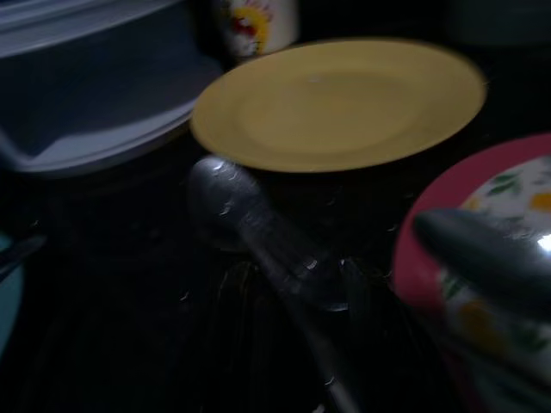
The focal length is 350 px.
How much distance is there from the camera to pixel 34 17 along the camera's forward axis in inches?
7.44

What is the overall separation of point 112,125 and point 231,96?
96 mm

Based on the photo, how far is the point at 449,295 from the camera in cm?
13.0

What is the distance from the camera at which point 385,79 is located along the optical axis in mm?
284

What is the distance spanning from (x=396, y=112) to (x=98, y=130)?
226mm

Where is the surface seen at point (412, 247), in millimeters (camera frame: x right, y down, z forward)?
(57, 17, 147)

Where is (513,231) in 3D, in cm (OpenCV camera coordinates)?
(9.3, 0.9, 13.5)

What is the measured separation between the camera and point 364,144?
0.23m

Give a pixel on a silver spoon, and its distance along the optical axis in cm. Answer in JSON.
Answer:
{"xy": [226, 196], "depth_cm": 16.9}

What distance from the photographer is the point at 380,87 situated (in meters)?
0.28

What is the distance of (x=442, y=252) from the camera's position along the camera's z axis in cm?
13.8

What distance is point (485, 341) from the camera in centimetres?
11.7

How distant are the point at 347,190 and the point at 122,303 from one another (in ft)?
0.43

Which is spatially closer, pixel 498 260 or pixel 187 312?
pixel 498 260

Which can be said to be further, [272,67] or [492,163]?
[272,67]

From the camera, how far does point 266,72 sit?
0.30m
